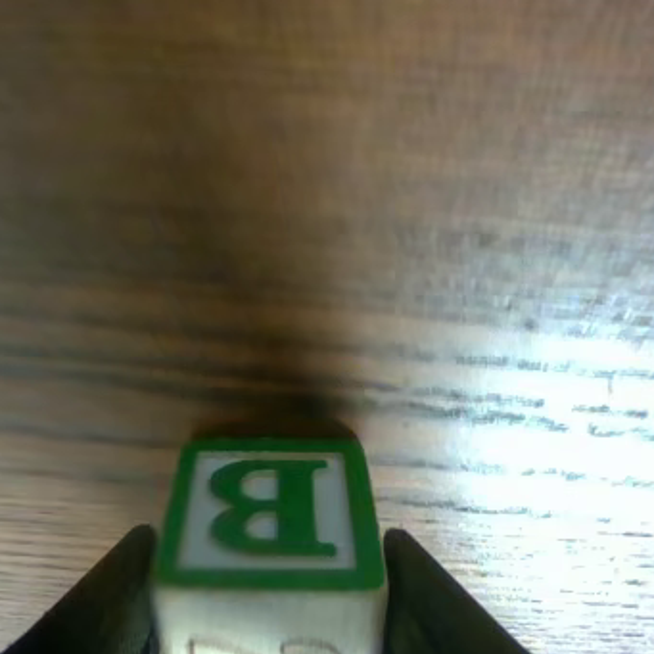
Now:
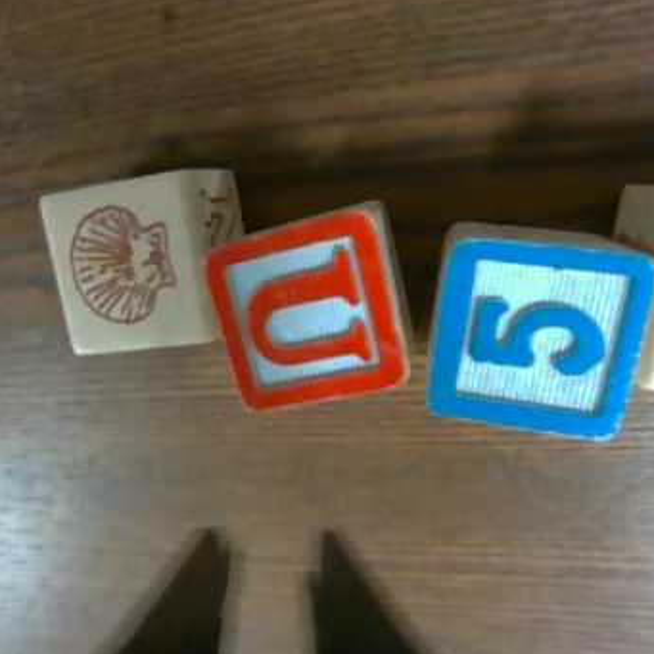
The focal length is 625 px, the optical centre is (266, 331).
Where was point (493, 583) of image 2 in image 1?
out of view
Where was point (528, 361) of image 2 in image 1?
out of view
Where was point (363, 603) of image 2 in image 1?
on the gripper
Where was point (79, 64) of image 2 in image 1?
out of view
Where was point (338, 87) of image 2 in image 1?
out of view
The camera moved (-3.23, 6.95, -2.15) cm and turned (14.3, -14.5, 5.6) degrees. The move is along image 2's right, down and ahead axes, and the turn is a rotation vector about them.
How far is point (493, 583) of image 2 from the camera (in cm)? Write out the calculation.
Match in image 1: out of view, so can't triangulate
Depth by eye: about 14.0 cm
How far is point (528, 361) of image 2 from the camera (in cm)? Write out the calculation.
Match in image 1: out of view, so can't triangulate
Depth by eye: about 9.6 cm
